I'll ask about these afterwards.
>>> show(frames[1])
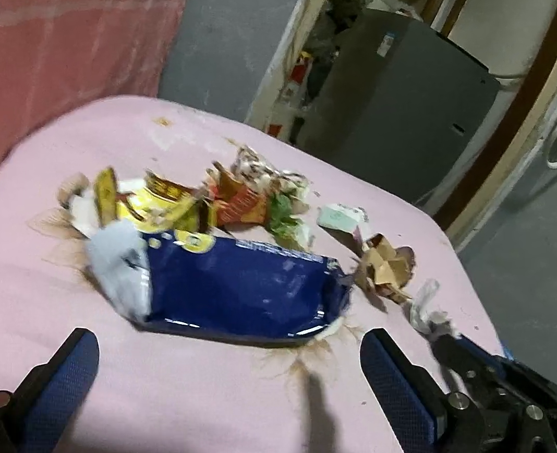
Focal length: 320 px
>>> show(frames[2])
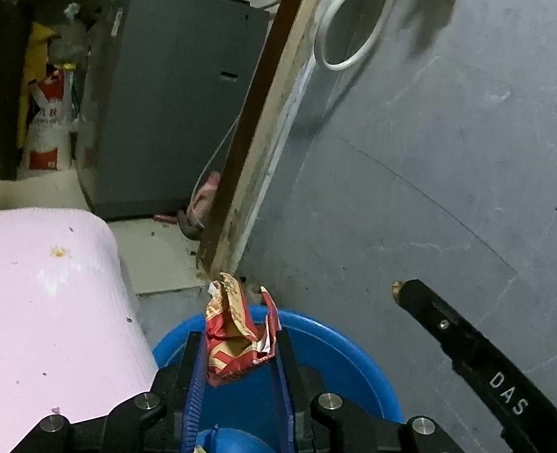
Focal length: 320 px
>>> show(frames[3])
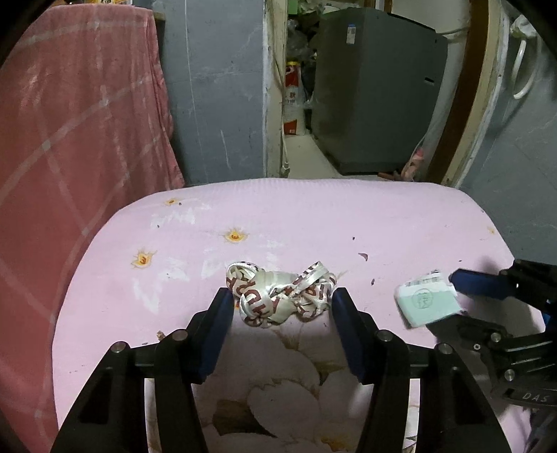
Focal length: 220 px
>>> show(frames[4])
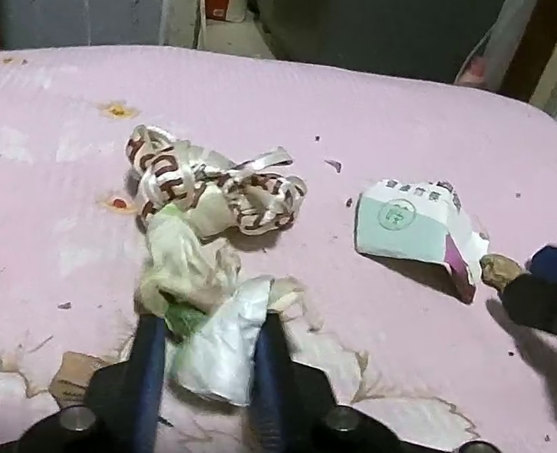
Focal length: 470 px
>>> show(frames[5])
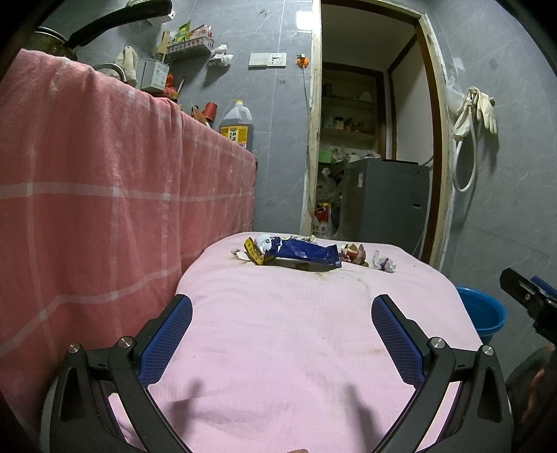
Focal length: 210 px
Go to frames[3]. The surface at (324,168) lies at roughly 113.6 cm from the camera.
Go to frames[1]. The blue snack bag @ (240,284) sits 13.5 cm from the camera.
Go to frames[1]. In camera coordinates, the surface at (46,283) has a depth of 11.4 cm.
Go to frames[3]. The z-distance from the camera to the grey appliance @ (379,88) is 72.0 cm.
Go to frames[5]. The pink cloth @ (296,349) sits 16.8 cm from the camera.
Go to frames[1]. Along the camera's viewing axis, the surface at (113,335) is 11.4 cm out.
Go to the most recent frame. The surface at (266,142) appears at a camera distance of 84.8 cm.
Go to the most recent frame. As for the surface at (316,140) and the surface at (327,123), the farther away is the surface at (327,123).
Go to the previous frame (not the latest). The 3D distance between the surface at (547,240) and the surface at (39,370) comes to 21.0 cm.
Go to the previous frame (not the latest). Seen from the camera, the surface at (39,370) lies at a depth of 10.5 cm.
